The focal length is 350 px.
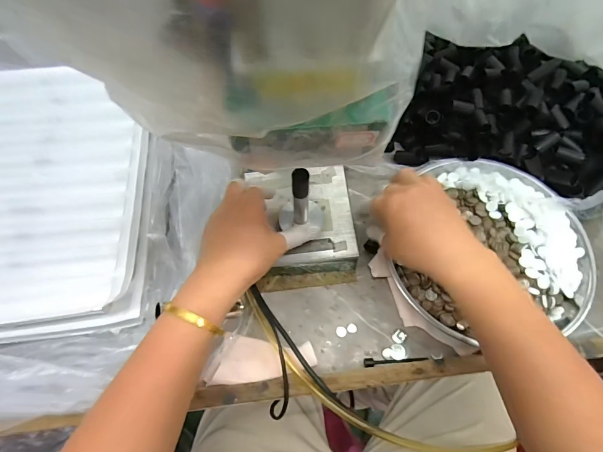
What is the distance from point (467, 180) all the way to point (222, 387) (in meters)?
0.375

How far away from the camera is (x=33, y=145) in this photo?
14.95 inches

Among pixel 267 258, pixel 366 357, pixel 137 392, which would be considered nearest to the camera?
pixel 137 392

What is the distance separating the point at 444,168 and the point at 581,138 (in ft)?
0.543

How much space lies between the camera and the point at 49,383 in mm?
323

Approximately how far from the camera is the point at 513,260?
1.285 ft

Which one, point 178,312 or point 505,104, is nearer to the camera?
point 178,312

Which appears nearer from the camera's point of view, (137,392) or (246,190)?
(137,392)

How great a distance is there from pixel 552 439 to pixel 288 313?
254 mm

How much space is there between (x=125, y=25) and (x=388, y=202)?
236mm

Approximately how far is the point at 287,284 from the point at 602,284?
0.370 metres

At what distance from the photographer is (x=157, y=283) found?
37.9 cm

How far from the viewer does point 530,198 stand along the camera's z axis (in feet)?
1.383

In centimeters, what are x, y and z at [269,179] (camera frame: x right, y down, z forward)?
(-3.9, -5.7, 42.9)

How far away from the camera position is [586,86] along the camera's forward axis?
434 mm

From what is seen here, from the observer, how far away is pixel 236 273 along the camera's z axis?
0.294m

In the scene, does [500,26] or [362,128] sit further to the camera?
[500,26]

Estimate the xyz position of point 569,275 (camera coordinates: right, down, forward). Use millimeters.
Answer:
(302, 56, 393)

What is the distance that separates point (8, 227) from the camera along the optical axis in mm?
368

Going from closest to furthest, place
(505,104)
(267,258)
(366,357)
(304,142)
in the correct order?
(304,142), (267,258), (366,357), (505,104)

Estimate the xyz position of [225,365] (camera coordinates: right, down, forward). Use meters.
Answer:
(-0.081, 0.150, 0.375)

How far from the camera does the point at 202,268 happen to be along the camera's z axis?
11.77 inches

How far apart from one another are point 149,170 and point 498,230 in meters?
0.411
